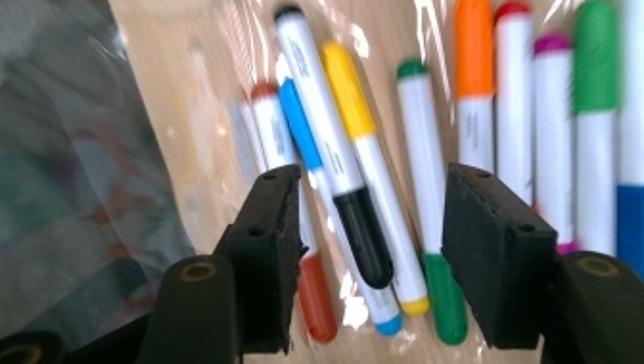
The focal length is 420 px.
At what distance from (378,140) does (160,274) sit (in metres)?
0.156

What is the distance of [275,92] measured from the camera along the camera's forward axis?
20.1 cm

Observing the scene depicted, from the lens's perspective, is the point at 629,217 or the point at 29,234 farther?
the point at 29,234

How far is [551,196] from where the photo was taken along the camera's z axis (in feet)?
0.567

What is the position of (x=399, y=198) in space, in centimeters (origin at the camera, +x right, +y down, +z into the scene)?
(3.8, 0.8, 20.4)

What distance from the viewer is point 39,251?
238 mm

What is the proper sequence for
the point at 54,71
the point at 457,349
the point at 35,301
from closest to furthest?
the point at 457,349 < the point at 35,301 < the point at 54,71

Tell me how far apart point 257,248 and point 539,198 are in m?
0.148

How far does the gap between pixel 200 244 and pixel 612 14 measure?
224 mm

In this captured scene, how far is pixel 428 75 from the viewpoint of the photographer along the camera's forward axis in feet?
0.597

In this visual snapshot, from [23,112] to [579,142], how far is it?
315 millimetres

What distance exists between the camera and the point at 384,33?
195mm

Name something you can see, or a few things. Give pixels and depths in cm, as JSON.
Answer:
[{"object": "yellow marker", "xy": [368, 158], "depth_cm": 19.0}, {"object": "orange marker", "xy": [474, 81], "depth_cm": 17.4}, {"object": "black marker", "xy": [336, 175], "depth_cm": 19.4}, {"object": "green marker", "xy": [426, 196], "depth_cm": 18.6}]

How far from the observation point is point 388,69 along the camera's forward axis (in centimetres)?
19.7

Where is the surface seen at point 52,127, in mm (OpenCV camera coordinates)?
(-170, -35, 268)

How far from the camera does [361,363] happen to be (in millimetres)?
222

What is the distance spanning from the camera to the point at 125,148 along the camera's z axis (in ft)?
0.877

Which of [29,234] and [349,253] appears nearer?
[349,253]
